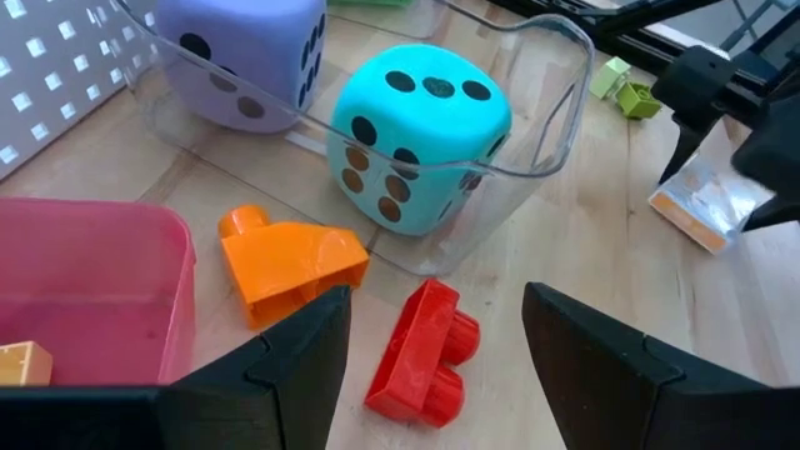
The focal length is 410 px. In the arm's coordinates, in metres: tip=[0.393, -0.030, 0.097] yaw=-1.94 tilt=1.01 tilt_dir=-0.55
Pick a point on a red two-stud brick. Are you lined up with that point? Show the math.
Red two-stud brick: at (425, 354)
Where the gripper would land, going straight down: (372, 388)
Offset right in the image: about 0.022 m
Offset up in the image: about 0.014 m
Image right, in the arm's axes = (cos(yaw), sin(yaw)) = (cos(-1.94), sin(-1.94)) = (-0.361, -0.933)
Image up, in the arm's axes = (-sin(yaw), cos(yaw)) = (0.933, -0.361)
Move = offset right * image right + offset up * image up = 0.022 * (-0.361, -0.933) + 0.014 * (0.933, -0.361) = (0.005, -0.026) m
Goal = tip + move = (0.393, -0.030) + (0.005, -0.026) = (0.398, -0.056) m
Length of the move = sqrt(0.005^2 + (-0.026)^2) = 0.026 m
Lined up (within 0.02 m)? 0.026 >= 0.02, so no
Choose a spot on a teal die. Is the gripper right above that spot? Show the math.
Teal die: at (419, 139)
Where the gripper would land, going straight down: (372, 388)
Offset right in the image: about 0.006 m
Offset up in the image: about 0.101 m
Image right, in the arm's axes = (cos(yaw), sin(yaw)) = (cos(-1.94), sin(-1.94)) = (-0.361, -0.933)
Image up, in the arm's axes = (-sin(yaw), cos(yaw)) = (0.933, -0.361)
Move = offset right * image right + offset up * image up = 0.006 * (-0.361, -0.933) + 0.101 * (0.933, -0.361) = (0.092, -0.042) m
Goal = tip + move = (0.393, -0.030) + (0.092, -0.042) = (0.485, -0.072) m
Length of the move = sqrt(0.092^2 + (-0.042)^2) = 0.101 m
Lined up (within 0.02 m)? 0.101 >= 0.02, so no
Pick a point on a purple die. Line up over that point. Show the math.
Purple die: at (244, 56)
Where the gripper would land, going straight down: (372, 388)
Offset right in the image: about -0.088 m
Offset up in the image: about 0.159 m
Image right, in the arm's axes = (cos(yaw), sin(yaw)) = (cos(-1.94), sin(-1.94)) = (-0.361, -0.933)
Image up, in the arm's axes = (-sin(yaw), cos(yaw)) = (0.933, -0.361)
Move = offset right * image right + offset up * image up = -0.088 * (-0.361, -0.933) + 0.159 * (0.933, -0.361) = (0.180, 0.025) m
Goal = tip + move = (0.393, -0.030) + (0.180, 0.025) = (0.573, -0.005) m
Length of the move = sqrt(0.180^2 + 0.025^2) = 0.182 m
Lined up before the move (within 0.02 m)? 0.182 >= 0.02, so no
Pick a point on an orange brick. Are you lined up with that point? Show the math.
Orange brick: at (290, 264)
Where the gripper would land, going straight down: (372, 388)
Offset right in the image: about -0.045 m
Offset up in the image: about 0.052 m
Image right, in the arm's axes = (cos(yaw), sin(yaw)) = (cos(-1.94), sin(-1.94)) = (-0.361, -0.933)
Image up, in the arm's axes = (-sin(yaw), cos(yaw)) = (0.933, -0.361)
Move = offset right * image right + offset up * image up = -0.045 * (-0.361, -0.933) + 0.052 * (0.933, -0.361) = (0.065, 0.023) m
Goal = tip + move = (0.393, -0.030) + (0.065, 0.023) = (0.458, -0.007) m
Length of the move = sqrt(0.065^2 + 0.023^2) = 0.069 m
Lined up (within 0.02 m)? 0.069 >= 0.02, so no
